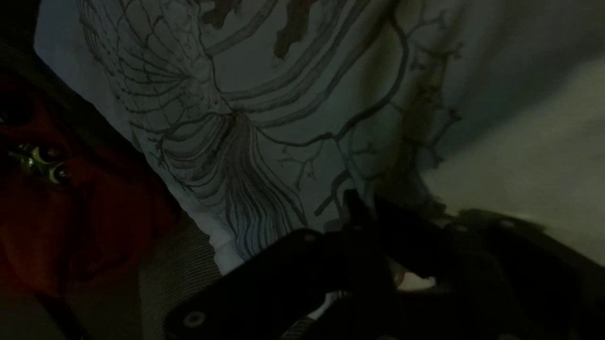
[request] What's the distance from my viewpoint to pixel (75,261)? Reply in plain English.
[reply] The z-distance from the camera to pixel (75,261) is 23.1 in.
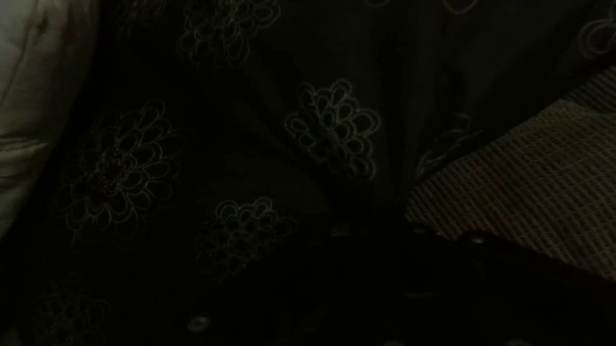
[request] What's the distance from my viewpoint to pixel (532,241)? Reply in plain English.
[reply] The z-distance from the camera to pixel (532,241) is 8.9 in.
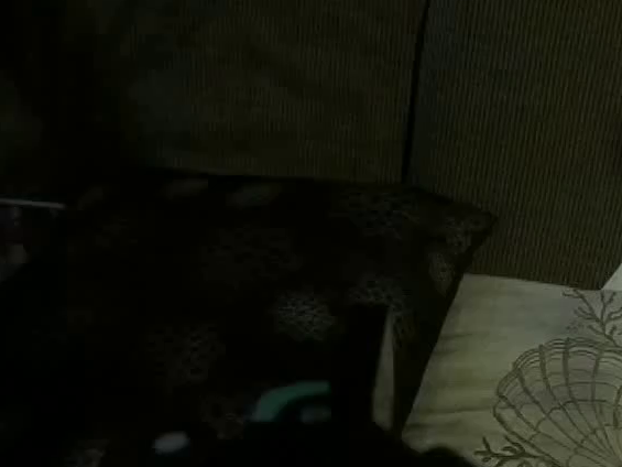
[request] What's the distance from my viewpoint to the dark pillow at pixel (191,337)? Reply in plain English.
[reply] The z-distance from the camera to the dark pillow at pixel (191,337) is 25.9 in.
